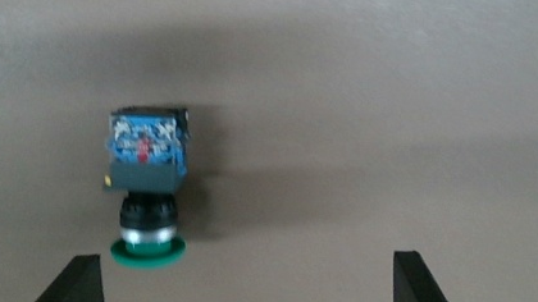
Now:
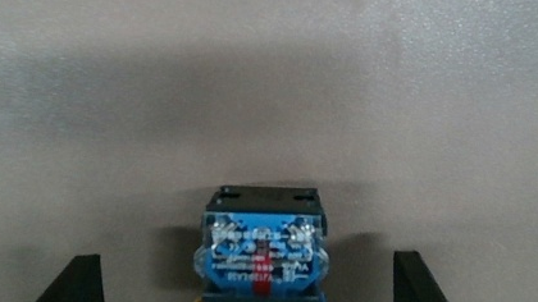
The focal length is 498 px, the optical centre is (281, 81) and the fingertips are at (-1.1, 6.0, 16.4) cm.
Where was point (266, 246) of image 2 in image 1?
[144, 135]
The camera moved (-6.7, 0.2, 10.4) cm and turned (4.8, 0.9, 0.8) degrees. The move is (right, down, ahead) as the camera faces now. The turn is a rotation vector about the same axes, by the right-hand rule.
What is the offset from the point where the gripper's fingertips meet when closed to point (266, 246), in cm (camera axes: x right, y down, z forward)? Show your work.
Same point in image 1: (144, 135)
Lens distortion: small
With the camera's turn undone = (144, 135) rotated by (-4.8, -0.9, -0.8) degrees = (135, 180)
Disparity in x = 135 − 266 = -131 px
Pixels from centre = 135 − 281 = -146 px
Depth = (focal length × move right − pixels from centre × move ahead) ÷ disparity = (498 × (-6.7) − (-146) × 10.4) ÷ (-131) = (-3336.6 − (-1518.4)) ÷ (-131) = -1818.2 ÷ (-131) = 13.9 cm
Right of the camera = (x − centre x) × depth ÷ focal length = (266 − 281) × 13.9 ÷ 498 = -0.4 cm
Down from the camera = (y − centre y) × depth ÷ focal length = (246 − 81) × 13.9 ÷ 498 = 4.6 cm
Offset = (right, down, depth) − fingertips = (-0.4, 4.6, 13.9) − (-1.1, 6.0, 16.4) = (0.7, -1.4, -2.5) cm
Is that point where the fingertips would close? maybe
